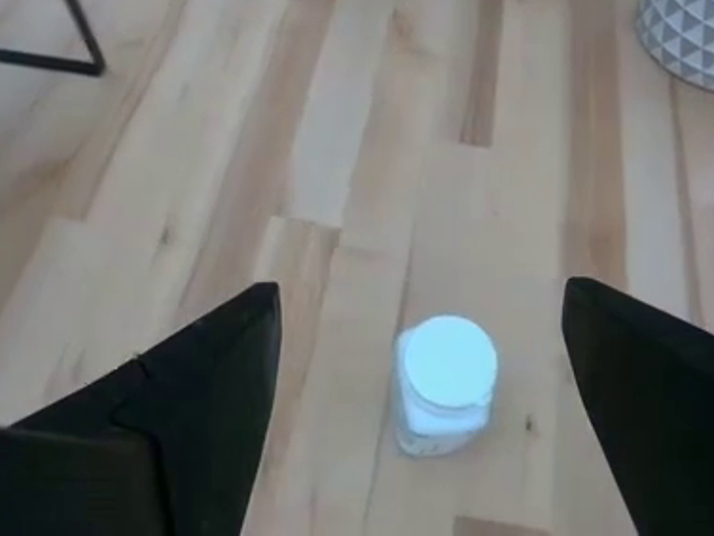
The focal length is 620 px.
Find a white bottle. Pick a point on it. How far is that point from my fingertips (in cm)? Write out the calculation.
Where the fingertips would meet: at (422, 309), depth ≈ 11.0 cm
White bottle: at (446, 358), depth ≈ 25.6 cm
Ahead = object depth - fingertip depth = 25.6 - 11.0 = 14.6 cm
Right of the fingertips ≈ 2.3 cm
Down from the fingertips ≈ 4.6 cm
Total distance = √(ahead² + right² + down²) = √(14.6² + 2.3² + 4.6²) = 15.5 cm
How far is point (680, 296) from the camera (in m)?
0.370
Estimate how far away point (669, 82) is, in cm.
46.5
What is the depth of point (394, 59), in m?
0.463
